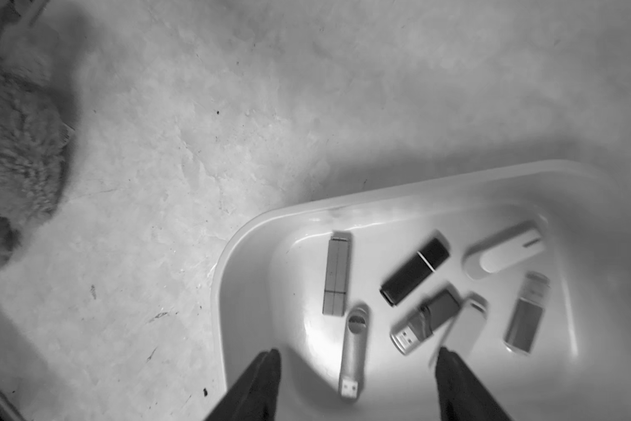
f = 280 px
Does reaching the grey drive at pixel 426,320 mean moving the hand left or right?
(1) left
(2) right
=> 2
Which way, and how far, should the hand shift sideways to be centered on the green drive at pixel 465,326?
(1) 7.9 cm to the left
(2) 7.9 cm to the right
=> 2
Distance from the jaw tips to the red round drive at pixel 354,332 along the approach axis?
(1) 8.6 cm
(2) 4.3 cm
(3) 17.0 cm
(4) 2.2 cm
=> 1
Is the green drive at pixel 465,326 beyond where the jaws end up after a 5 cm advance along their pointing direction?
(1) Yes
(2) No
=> 1
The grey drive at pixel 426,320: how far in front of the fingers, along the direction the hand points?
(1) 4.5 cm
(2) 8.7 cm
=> 2
